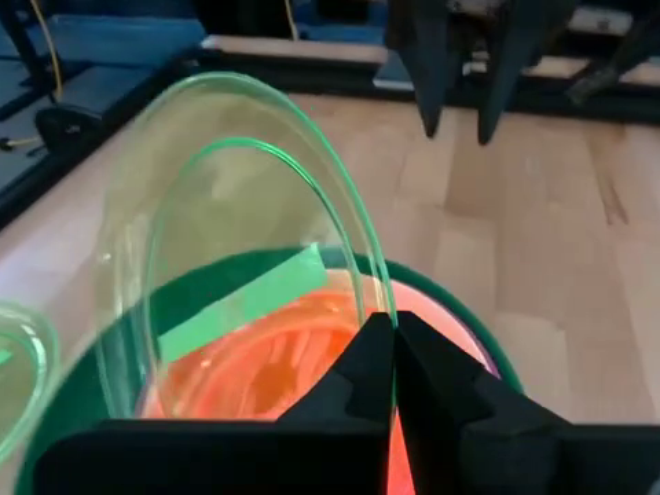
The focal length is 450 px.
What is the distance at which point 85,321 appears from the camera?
333 mm

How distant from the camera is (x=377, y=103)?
1.817 ft

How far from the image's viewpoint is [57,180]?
0.466 metres

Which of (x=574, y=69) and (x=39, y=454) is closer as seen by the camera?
(x=39, y=454)

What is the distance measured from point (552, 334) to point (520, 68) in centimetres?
17.8

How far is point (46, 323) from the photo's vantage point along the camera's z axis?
333 mm

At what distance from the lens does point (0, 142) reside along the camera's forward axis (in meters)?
2.237

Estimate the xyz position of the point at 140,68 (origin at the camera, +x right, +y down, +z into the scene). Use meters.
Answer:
(-1.186, -1.127, 2.841)

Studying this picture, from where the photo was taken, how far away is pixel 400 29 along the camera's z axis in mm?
244

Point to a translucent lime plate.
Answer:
(235, 234)

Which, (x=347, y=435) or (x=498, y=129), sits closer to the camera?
(x=347, y=435)

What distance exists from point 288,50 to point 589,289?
0.530 meters

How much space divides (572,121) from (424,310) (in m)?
0.368

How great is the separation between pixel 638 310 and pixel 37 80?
3144mm

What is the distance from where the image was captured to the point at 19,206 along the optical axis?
1.406 ft

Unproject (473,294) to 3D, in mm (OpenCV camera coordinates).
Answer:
(108, 36, 330)

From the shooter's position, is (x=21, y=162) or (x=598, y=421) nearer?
(x=598, y=421)

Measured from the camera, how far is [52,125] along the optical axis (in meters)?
0.513
